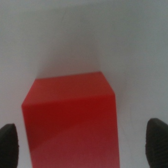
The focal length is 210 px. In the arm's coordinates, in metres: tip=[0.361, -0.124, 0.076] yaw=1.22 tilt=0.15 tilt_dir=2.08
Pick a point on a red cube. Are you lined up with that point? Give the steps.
Red cube: pixel (69, 118)
Going straight down, the gripper lands at: (83, 139)
Gap right in the image ~ -0.007 m
Gap up in the image ~ 0.013 m
Image right, in the arm's axes = (cos(yaw), sin(yaw)) = (cos(1.22), sin(1.22)) = (0.344, 0.939)
Image up, in the arm's axes = (-sin(yaw), cos(yaw)) = (-0.939, 0.344)
Move = gap right * image right + gap up * image up = -0.007 * (0.344, 0.939) + 0.013 * (-0.939, 0.344) = (-0.015, -0.002) m
Target = tip + move = (0.361, -0.124) + (-0.015, -0.002) = (0.346, -0.126) m
Length of the move = sqrt((-0.015)**2 + (-0.002)**2) = 0.015 m
Lined up (within 0.02 m)? 0.015 < 0.02, so yes
